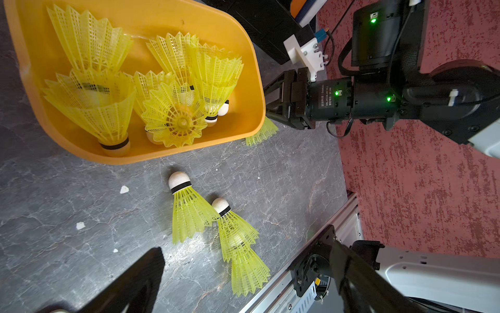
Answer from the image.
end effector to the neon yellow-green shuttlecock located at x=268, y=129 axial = 0.245 meters
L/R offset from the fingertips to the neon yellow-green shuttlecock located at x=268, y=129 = 0.038 meters to the right
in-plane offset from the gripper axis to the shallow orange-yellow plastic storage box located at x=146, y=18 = 0.120 meters to the left, 0.129 meters up
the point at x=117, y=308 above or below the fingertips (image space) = below
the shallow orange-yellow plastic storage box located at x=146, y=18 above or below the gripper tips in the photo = above
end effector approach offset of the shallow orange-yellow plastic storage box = 0.194 meters
